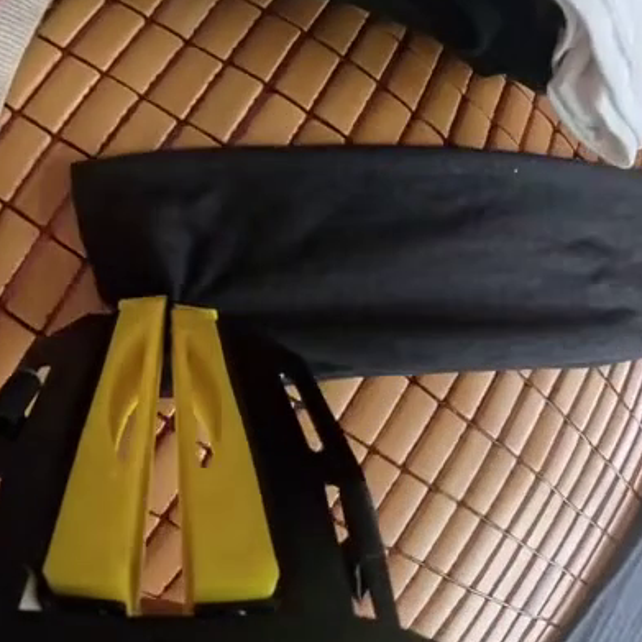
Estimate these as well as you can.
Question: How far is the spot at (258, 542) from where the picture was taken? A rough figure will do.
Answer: It's roughly 7 centimetres from the lens.

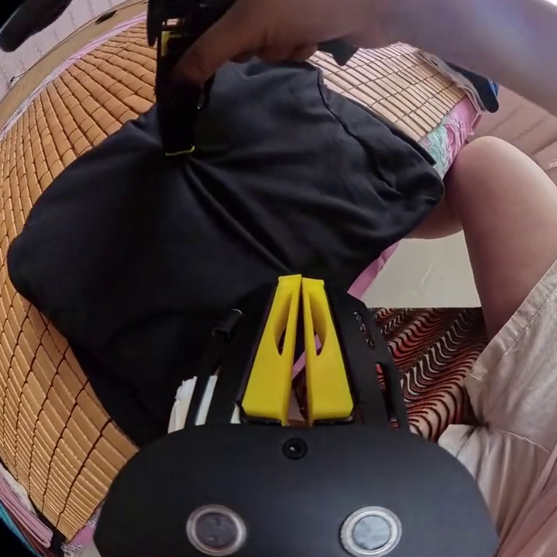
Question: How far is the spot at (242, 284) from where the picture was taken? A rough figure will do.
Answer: It's roughly 16 centimetres from the lens.

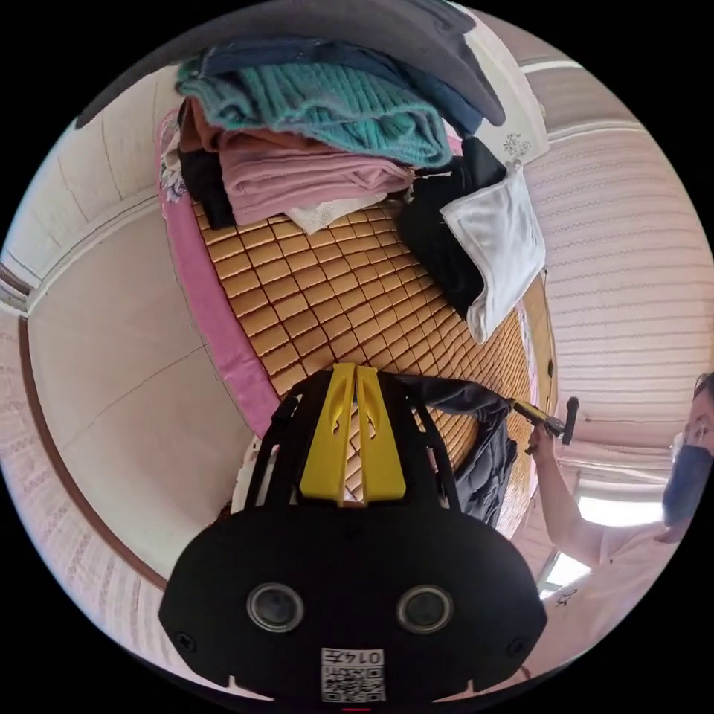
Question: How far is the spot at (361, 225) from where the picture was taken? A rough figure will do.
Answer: It's roughly 26 centimetres from the lens.

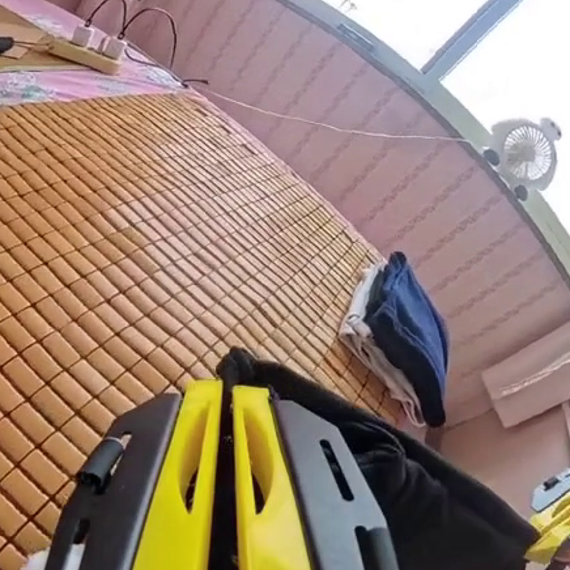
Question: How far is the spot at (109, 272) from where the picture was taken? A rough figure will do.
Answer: It's roughly 38 centimetres from the lens.

